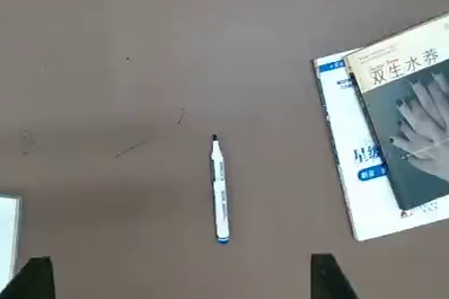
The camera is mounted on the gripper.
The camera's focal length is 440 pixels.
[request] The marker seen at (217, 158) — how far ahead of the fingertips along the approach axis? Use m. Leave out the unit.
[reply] 0.386
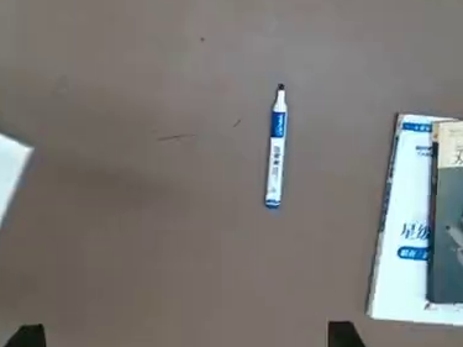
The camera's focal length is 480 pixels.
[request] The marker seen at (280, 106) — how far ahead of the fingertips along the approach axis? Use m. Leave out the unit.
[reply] 0.375
